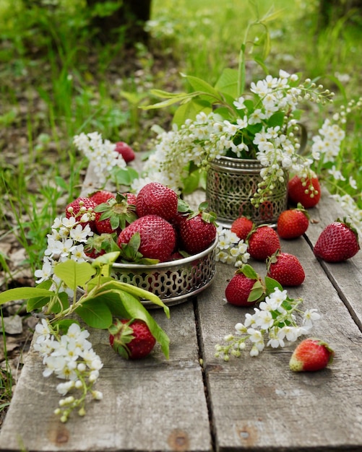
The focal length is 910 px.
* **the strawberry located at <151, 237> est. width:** 4.6 cm
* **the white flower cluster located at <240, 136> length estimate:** 20.7 cm
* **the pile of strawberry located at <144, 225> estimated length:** 13.4 cm
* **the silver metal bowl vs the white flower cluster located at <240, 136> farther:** The white flower cluster
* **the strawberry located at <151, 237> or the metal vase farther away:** The metal vase
